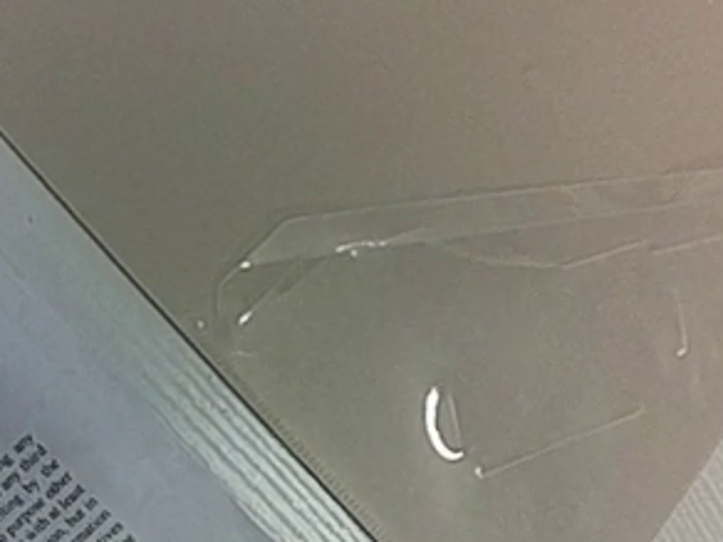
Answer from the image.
How far off is the point at 370,186 from whoever took this picture in centimeters? No need to be exact. Write numbers in words.
Twenty-three centimetres.
Need to know how much deeper the point at 583,513 is than the point at 65,313. Answer in centimeters. No need to be exact. Write numbers in words.
Six centimetres.
How much distance separates the camera from the point at 508,503 in centimeters? No need to be exact. Write numbers in words.
Twenty-four centimetres.
